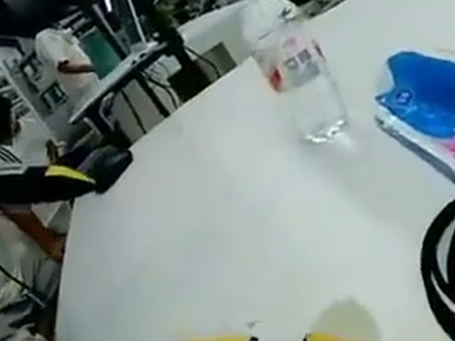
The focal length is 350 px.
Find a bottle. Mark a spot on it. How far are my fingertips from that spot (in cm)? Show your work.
Where the fingertips would meet: pixel (299, 325), depth ~ 12.8 cm
Bottle: pixel (287, 54), depth ~ 28.5 cm
Ahead = object depth - fingertip depth = 28.5 - 12.8 = 15.7 cm
Right of the fingertips ~ 0.4 cm
Down from the fingertips ~ -16.7 cm
Total distance = sqrt(ahead**2 + right**2 + down**2) = sqrt(15.7**2 + 0.4**2 + (-16.7)**2) = 22.9 cm
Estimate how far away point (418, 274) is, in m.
0.193
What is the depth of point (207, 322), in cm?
24.9
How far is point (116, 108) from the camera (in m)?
1.945
